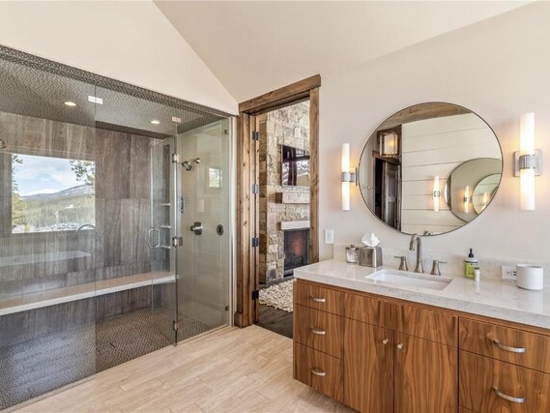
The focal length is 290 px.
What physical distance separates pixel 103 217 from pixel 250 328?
90.4 inches

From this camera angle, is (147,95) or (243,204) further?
(243,204)

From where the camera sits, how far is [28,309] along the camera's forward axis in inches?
104

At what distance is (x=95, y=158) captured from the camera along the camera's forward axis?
3.17 metres

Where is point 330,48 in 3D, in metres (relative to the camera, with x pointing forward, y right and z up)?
(2.33, 0.44, 1.27)

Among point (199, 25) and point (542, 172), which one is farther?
point (199, 25)

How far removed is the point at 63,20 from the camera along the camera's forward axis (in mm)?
2083

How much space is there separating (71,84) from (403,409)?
127 inches

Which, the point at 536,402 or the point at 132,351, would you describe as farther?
the point at 132,351

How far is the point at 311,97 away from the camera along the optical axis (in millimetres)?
2679

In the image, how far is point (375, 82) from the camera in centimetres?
230

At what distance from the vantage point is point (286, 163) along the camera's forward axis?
16.6 ft

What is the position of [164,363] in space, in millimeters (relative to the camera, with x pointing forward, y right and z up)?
(2551, -965, -1372)

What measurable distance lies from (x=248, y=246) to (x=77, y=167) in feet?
6.18

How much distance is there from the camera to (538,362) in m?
1.22

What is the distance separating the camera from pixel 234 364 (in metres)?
2.53

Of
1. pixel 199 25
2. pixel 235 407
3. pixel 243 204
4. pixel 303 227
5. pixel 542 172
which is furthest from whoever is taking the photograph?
pixel 303 227

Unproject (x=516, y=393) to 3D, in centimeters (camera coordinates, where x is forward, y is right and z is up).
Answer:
(126, 106, -82)

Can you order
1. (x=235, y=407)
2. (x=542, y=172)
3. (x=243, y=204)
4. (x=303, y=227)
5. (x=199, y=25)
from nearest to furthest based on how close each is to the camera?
1. (x=542, y=172)
2. (x=235, y=407)
3. (x=199, y=25)
4. (x=243, y=204)
5. (x=303, y=227)

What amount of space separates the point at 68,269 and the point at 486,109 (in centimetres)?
375

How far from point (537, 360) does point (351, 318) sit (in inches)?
34.1

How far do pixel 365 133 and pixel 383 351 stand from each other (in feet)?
5.21

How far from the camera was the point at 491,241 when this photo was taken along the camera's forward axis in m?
1.80
